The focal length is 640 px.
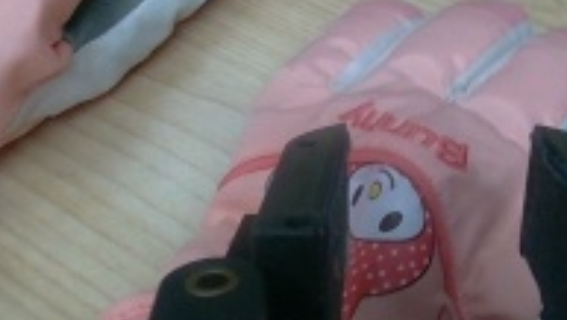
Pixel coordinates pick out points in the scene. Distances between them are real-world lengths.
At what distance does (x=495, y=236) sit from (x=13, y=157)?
0.438 feet

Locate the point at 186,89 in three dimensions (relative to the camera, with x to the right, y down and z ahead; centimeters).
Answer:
(-2.8, -2.1, 20.0)

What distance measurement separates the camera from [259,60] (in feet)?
0.67

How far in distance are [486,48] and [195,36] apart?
9.2cm

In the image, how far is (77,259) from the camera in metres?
0.17

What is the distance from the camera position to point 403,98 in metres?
0.16

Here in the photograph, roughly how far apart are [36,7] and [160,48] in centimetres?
5.0

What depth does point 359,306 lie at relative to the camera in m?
0.12

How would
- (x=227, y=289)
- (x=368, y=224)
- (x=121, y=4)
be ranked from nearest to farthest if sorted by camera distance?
(x=227, y=289)
(x=368, y=224)
(x=121, y=4)

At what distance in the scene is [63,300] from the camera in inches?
6.70

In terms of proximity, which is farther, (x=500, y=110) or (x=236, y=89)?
(x=236, y=89)

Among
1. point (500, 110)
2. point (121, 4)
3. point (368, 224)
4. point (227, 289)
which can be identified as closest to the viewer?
point (227, 289)

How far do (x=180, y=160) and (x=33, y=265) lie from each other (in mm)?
46

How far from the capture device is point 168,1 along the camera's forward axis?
18.9 centimetres

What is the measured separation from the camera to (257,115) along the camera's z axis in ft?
0.60

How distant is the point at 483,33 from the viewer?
174 millimetres

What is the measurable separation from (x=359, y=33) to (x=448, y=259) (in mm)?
85

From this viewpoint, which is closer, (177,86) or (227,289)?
(227,289)

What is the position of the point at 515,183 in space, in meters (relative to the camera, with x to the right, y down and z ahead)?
(0.055, 0.006, 0.145)

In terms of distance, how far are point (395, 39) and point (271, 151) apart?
0.166 feet

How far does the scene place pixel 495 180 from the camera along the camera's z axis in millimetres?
143

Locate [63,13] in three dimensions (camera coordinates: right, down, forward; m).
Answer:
(-0.054, -0.037, 0.168)

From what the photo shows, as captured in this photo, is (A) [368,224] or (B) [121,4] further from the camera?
(B) [121,4]
